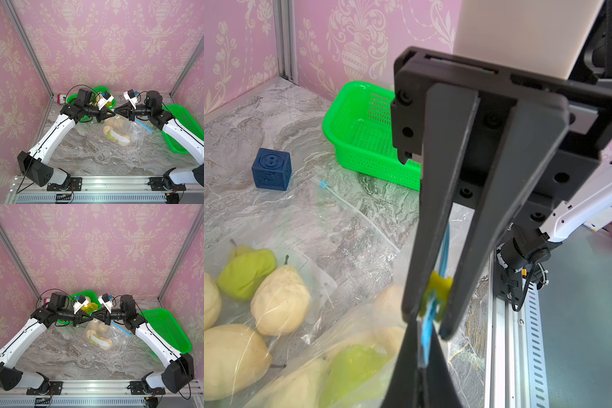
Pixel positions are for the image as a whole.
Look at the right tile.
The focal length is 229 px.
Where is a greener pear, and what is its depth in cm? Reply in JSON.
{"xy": [247, 269], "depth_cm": 32.1}
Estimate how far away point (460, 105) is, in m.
0.086
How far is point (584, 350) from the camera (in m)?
0.502
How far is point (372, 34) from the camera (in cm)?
60.7
